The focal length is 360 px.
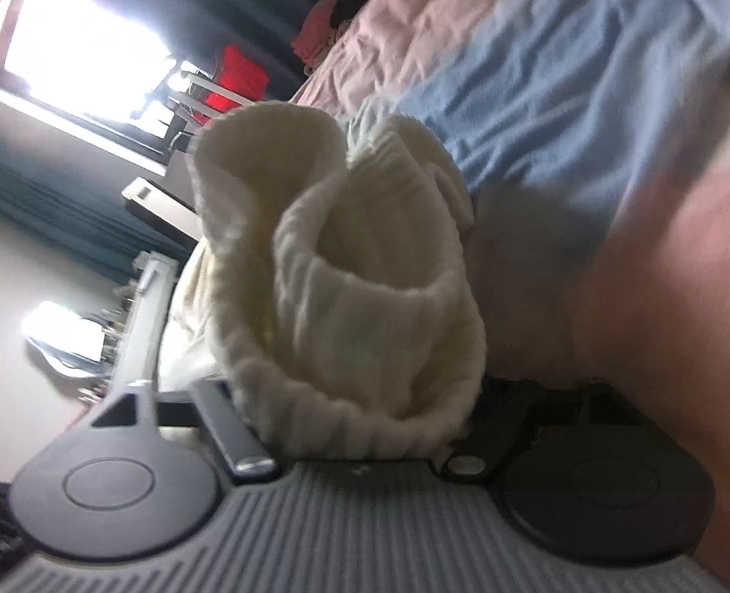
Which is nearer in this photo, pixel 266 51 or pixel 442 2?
pixel 442 2

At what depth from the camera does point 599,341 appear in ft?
0.35

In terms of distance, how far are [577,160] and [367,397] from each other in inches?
5.16

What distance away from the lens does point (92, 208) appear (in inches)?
64.27

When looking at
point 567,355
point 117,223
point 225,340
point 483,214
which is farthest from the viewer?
point 117,223

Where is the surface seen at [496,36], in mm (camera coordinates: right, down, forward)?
(94, -182, 195)

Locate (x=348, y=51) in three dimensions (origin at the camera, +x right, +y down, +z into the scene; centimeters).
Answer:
(-2.1, -31.6, 39.2)

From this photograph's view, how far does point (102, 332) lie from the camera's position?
5.534ft

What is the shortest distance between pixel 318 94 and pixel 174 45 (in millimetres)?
1346

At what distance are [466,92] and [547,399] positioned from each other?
203 mm

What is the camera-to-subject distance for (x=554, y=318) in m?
0.12

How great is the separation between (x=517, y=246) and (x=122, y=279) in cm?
223.8

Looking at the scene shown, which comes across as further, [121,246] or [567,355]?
[121,246]

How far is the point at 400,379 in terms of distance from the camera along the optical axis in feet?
0.26

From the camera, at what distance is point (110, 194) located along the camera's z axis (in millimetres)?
1636

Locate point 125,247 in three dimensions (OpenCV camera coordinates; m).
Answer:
(-1.378, -0.267, 1.741)

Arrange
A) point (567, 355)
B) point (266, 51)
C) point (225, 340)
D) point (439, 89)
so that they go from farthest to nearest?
point (266, 51) → point (439, 89) → point (567, 355) → point (225, 340)

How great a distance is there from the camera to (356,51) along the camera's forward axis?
37.6cm

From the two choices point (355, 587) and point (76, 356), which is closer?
point (355, 587)

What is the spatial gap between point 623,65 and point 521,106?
2.52 inches

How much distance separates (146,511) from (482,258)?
0.15 meters

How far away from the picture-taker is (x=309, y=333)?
3.07 inches

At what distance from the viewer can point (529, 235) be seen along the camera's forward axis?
0.14 metres
